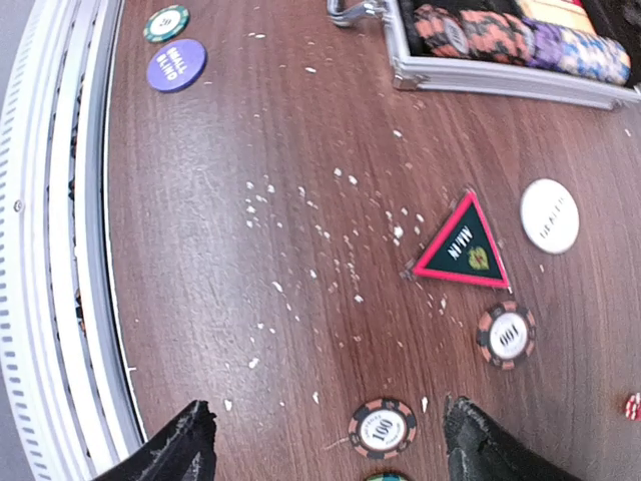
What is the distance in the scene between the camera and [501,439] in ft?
0.21

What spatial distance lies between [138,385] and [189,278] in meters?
0.08

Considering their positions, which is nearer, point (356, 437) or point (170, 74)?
point (356, 437)

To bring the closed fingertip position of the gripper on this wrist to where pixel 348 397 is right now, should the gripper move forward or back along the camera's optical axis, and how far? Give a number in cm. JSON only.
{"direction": "forward", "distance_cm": 8.9}

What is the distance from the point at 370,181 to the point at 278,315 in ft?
0.31

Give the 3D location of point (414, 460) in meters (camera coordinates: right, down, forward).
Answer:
(0.055, 0.137, 0.175)

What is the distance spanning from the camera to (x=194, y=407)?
0.08m

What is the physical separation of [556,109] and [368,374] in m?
0.23

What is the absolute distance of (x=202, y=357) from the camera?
0.19 metres

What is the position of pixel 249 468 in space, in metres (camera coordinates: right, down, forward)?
(-0.047, 0.144, 0.176)

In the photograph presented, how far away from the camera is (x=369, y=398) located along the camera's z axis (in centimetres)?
18.1

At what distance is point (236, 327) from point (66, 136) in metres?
0.20

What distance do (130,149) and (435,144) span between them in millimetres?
204

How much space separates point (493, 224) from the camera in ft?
0.63

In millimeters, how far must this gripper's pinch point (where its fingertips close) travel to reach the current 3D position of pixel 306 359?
95

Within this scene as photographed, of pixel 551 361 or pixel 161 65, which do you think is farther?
pixel 161 65

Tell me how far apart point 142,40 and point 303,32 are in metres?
0.14

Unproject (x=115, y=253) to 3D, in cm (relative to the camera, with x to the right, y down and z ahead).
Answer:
(-13.9, 1.0, 19.6)

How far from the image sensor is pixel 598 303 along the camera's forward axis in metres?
0.18

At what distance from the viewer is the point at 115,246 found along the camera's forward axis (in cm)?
19.6

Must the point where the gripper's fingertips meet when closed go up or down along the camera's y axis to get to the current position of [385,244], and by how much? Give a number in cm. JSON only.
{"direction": "up", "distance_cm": 5.1}

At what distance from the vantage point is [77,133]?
21.1 cm

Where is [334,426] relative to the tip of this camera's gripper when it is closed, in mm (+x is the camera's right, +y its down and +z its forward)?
(3, 56, 87)

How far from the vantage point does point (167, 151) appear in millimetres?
203

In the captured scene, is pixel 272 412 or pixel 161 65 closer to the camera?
pixel 272 412
